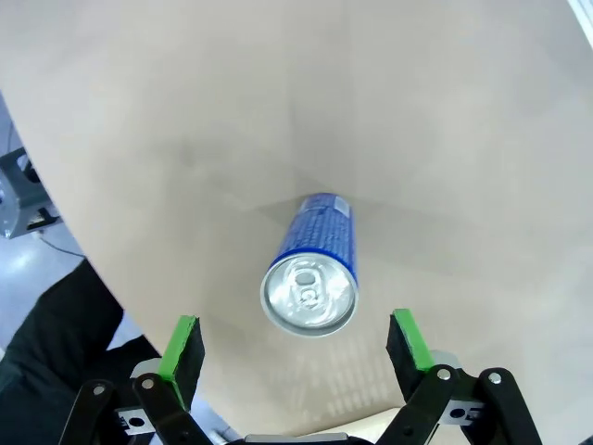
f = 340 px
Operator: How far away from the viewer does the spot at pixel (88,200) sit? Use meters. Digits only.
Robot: 0.326
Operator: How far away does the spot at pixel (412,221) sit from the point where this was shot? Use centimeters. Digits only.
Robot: 28.4
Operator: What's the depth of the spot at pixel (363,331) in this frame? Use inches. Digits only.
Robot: 12.9
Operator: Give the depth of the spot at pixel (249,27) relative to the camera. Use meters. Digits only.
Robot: 0.248
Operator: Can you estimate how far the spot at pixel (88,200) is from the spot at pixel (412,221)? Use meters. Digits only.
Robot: 0.338
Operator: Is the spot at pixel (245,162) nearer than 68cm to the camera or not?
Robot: yep
